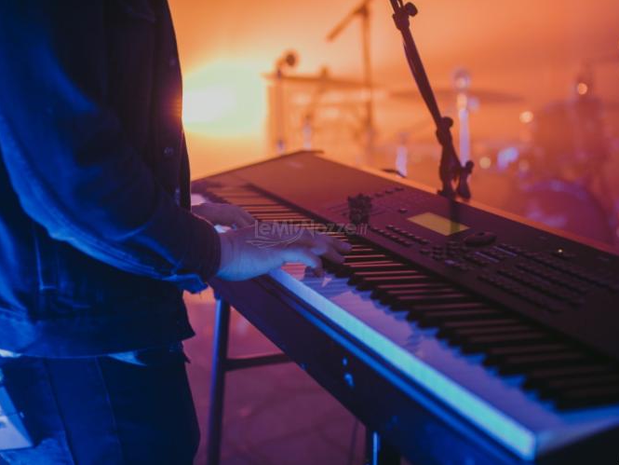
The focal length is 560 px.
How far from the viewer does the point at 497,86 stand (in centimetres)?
560

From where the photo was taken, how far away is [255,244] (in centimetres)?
101

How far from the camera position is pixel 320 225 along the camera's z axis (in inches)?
54.4

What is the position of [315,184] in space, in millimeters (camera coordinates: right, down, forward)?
(17, -142, 1671)

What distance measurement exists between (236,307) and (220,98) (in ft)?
14.8

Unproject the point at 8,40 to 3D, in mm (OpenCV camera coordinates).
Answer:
(-379, -242, 701)

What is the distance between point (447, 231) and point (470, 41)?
465 centimetres

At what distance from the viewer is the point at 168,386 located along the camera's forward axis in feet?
3.32

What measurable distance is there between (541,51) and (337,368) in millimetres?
5298

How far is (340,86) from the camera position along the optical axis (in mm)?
4137

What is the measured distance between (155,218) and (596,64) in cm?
546

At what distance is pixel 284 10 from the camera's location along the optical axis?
528 centimetres

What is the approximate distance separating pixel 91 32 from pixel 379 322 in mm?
594

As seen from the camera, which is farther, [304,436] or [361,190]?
[304,436]

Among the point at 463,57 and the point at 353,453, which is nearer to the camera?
the point at 353,453

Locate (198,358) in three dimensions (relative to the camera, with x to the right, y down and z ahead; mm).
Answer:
(-661, 750, 3319)

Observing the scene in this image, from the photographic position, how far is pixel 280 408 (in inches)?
109

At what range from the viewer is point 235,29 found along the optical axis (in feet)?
17.4

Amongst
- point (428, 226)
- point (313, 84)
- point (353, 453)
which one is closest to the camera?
point (428, 226)

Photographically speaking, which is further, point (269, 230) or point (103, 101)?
point (269, 230)

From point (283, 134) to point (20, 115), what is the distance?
12.2ft

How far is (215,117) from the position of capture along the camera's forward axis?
567cm

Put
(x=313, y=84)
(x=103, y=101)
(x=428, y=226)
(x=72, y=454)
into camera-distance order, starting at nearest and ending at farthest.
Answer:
1. (x=103, y=101)
2. (x=72, y=454)
3. (x=428, y=226)
4. (x=313, y=84)
